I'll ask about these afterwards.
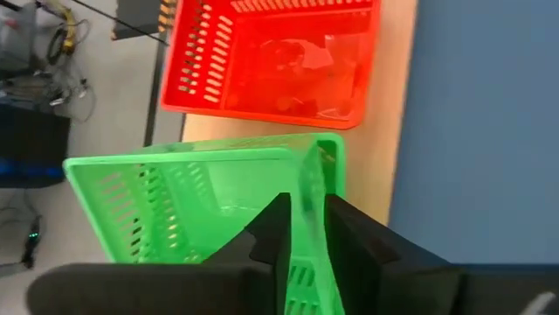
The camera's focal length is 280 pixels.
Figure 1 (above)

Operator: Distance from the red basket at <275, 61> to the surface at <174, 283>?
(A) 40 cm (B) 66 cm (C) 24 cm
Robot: (C) 24 cm
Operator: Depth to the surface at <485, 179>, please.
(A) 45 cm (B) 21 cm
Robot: (B) 21 cm
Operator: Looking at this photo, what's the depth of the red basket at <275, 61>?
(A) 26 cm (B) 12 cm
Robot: (A) 26 cm
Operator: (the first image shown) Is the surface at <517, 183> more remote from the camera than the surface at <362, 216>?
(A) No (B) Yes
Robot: (B) Yes
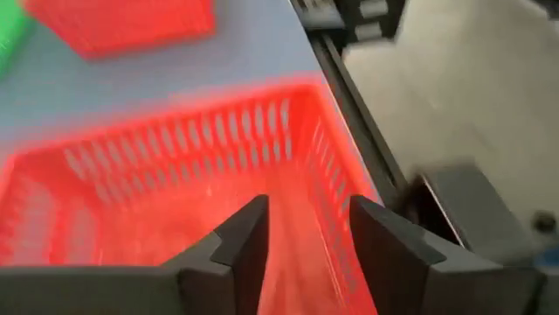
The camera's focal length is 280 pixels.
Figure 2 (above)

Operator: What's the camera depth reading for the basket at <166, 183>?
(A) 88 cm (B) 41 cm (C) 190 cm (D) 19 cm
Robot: (D) 19 cm
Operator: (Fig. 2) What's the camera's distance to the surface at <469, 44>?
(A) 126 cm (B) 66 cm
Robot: (A) 126 cm
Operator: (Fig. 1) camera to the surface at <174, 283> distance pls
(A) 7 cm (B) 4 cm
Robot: (B) 4 cm
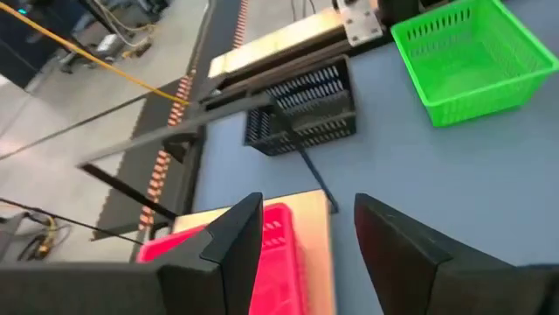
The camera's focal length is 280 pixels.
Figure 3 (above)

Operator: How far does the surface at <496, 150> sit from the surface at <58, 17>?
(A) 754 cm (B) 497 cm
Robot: (B) 497 cm
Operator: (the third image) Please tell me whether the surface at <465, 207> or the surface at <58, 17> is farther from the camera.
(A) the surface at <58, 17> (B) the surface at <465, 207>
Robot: (A) the surface at <58, 17>
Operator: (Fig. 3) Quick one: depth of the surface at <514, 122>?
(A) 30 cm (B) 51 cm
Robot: (A) 30 cm
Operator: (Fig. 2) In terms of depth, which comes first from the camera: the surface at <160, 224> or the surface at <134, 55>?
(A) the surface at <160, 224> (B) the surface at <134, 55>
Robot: (A) the surface at <160, 224>
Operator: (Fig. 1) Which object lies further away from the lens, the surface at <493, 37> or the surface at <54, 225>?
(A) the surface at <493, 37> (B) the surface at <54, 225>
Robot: (B) the surface at <54, 225>
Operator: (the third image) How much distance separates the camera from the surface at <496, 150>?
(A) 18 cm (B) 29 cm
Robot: (B) 29 cm
